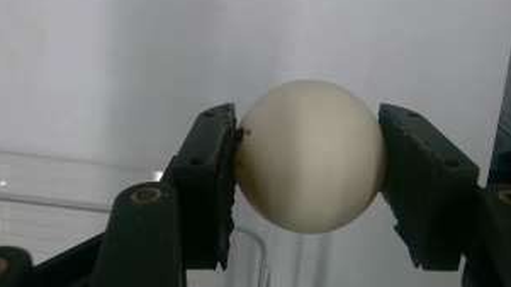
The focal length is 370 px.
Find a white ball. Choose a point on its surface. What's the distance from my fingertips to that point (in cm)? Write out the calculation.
Where the fingertips would meet: at (306, 135), depth ≈ 11.4 cm
White ball: at (311, 148), depth ≈ 7.6 cm
Forward = object depth - fingertip depth = 7.6 - 11.4 = -3.8 cm
Right of the fingertips ≈ -0.2 cm
Down from the fingertips ≈ 0.0 cm
Distance = √(forward² + right² + down²) = √((-3.8)² + (-0.2)² + 0.0²) = 3.8 cm
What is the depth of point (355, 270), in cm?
24.9
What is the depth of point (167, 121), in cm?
24.5
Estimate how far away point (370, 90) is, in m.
0.23
